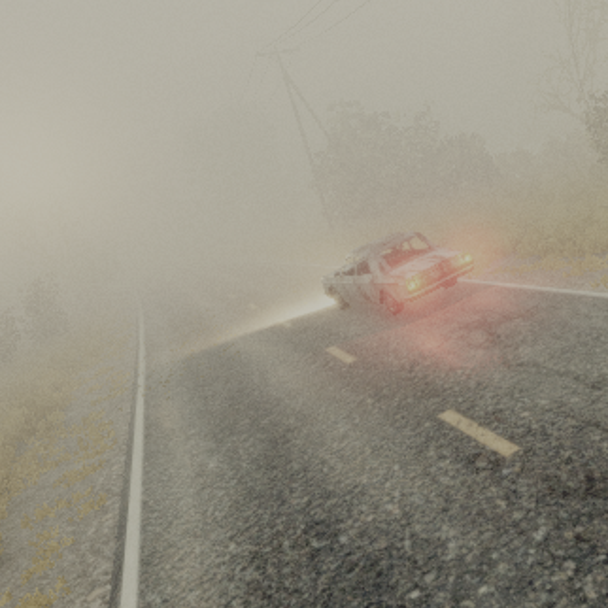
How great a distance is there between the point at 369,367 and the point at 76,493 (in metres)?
4.83

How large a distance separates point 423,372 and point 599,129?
14641 millimetres

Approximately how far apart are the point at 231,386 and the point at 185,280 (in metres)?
32.3

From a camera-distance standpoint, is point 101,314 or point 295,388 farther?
point 101,314

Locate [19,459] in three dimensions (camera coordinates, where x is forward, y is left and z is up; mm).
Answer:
(14132, 5594, -3081)

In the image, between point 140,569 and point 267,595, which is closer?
point 267,595

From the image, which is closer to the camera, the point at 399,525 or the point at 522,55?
the point at 399,525

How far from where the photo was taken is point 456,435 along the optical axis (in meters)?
6.43

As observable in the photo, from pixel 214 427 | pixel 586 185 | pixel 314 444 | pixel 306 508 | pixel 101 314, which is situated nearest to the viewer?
pixel 306 508

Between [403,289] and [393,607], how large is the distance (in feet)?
24.5

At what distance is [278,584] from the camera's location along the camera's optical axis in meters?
5.49

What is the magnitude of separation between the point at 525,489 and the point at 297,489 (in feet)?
8.98

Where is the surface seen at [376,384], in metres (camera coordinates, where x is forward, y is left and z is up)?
(8.92, -1.12, -1.14)

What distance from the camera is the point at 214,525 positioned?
23.2ft

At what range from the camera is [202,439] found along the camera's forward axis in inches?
395

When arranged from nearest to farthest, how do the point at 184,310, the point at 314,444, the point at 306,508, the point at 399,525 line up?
the point at 399,525, the point at 306,508, the point at 314,444, the point at 184,310

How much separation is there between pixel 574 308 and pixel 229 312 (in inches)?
564

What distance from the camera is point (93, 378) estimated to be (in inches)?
811

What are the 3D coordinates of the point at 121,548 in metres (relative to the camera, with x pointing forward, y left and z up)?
(7.80, 1.98, -2.76)

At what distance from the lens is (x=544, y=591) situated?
3933 millimetres

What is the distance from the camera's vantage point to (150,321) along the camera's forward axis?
28.4 metres
